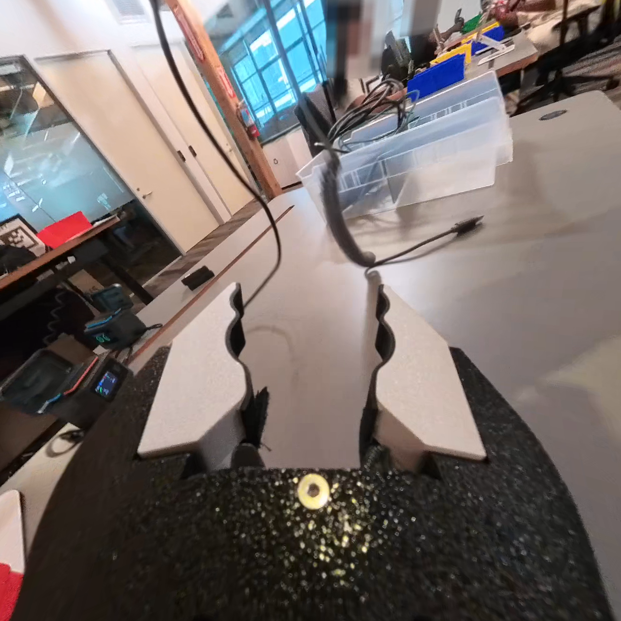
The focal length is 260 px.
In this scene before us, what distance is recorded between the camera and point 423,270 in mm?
277

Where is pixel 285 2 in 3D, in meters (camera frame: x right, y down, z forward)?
(-0.389, -4.775, 4.042)

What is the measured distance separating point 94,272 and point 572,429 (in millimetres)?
4255

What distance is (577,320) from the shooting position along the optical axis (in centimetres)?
17.3

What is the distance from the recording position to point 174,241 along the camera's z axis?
3.84m

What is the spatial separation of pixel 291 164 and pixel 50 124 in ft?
9.69

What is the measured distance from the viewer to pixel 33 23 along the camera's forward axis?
2.69 metres

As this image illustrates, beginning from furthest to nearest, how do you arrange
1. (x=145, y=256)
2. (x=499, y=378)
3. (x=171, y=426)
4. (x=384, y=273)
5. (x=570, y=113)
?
1. (x=145, y=256)
2. (x=570, y=113)
3. (x=384, y=273)
4. (x=499, y=378)
5. (x=171, y=426)

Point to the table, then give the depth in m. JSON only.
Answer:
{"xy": [504, 319], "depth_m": 0.196}

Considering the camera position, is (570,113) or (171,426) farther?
(570,113)

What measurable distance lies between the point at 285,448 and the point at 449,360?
0.487 feet

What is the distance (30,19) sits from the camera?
2673 millimetres

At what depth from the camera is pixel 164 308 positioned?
1.693 feet

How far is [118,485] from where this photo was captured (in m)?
0.05

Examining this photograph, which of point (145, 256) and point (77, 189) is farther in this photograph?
point (145, 256)

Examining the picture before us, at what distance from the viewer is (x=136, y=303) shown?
3126mm

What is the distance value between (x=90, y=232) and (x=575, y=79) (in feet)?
12.37

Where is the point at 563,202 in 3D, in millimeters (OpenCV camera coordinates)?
(258, -110, 266)
